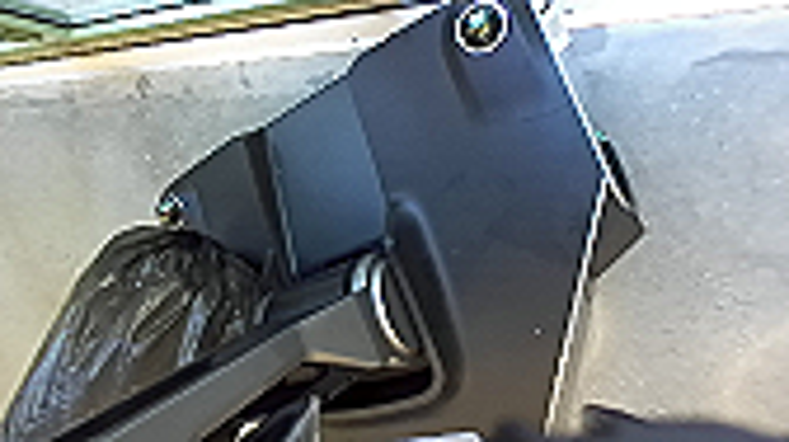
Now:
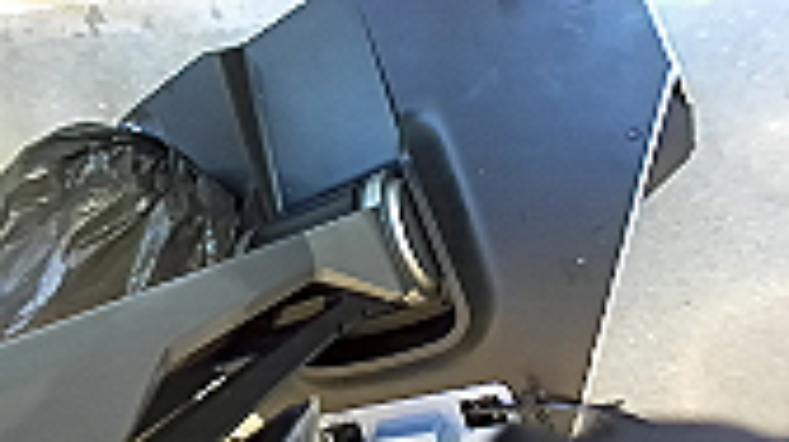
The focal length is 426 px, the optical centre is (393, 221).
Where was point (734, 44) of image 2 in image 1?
[703, 115]
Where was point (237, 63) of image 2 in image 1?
[258, 146]
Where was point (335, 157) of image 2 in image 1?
[340, 228]
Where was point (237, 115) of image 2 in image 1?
[259, 189]
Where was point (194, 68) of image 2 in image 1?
[223, 152]
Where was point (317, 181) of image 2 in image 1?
[323, 249]
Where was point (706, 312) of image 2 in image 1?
[691, 360]
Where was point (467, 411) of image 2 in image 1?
out of view
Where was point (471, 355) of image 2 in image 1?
[449, 406]
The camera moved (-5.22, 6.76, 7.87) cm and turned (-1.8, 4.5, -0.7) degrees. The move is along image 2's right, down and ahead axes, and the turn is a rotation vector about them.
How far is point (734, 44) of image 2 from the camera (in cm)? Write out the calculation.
Same point in image 1: (703, 115)
Lens distortion: small
Corrected for the turn = (703, 115) rotated by (1.8, -4.5, 0.7) degrees = (658, 110)
Parallax in x = 658 − 734 = -76 px
Pixels from centre = 658 − 393 = 265 px
Depth = (focal length × move right − pixels from centre × move ahead) ÷ parallax = (426 × (-5.22) − 265 × 7.87) ÷ (-76) = (-2223.72 − 2085.55) ÷ (-76) = -4309.27 ÷ (-76) = 56.7 cm
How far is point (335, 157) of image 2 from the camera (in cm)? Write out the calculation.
Same point in image 1: (340, 228)
Lens distortion: small
Corrected for the turn = (340, 228) rotated by (1.8, -4.5, 0.7) degrees = (306, 214)
Parallax in y = 214 − 157 = 57 px
Pixels from centre = 214 − 221 = -7 px
Depth = (focal length × move down − pixels from centre × move ahead) ÷ parallax = (426 × 6.76 − (-7) × 7.87) ÷ 57 = (2879.76 − (-55.09)) ÷ 57 = 2934.85 ÷ 57 = 51.5 cm
